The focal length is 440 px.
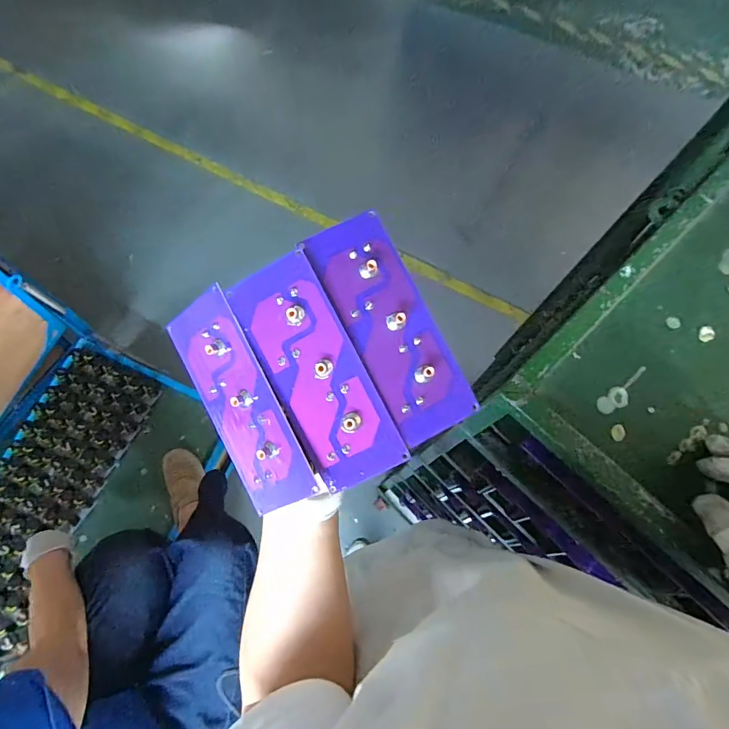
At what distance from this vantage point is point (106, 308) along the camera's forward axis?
170.9 centimetres

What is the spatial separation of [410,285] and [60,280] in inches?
75.18

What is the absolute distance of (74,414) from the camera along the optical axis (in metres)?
1.129

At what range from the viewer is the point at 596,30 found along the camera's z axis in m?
2.184

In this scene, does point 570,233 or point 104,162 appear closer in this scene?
point 104,162

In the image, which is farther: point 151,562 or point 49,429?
point 49,429

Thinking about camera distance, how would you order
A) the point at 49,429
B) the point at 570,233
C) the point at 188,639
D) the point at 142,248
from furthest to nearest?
the point at 570,233 → the point at 142,248 → the point at 49,429 → the point at 188,639

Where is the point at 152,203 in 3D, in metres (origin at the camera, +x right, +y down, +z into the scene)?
(-0.898, -0.662, 1.776)

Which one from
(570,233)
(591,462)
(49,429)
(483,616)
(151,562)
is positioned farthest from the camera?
(570,233)

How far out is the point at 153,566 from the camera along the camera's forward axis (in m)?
0.720

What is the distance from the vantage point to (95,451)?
3.583ft

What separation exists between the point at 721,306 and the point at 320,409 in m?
0.399

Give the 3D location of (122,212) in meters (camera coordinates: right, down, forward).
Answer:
(-1.019, -0.626, 1.758)

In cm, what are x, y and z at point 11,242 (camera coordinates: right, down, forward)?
(-143.8, -49.2, 165.7)

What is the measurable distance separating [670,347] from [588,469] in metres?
0.142

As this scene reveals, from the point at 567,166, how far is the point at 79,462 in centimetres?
237.1

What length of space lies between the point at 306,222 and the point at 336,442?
158.9cm

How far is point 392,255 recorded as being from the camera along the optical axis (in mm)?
274

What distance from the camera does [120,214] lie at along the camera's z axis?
1.762 meters

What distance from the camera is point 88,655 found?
55.8 centimetres

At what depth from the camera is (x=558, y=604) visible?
0.840ft

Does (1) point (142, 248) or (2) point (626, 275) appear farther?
(1) point (142, 248)

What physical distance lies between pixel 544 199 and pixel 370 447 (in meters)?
2.455
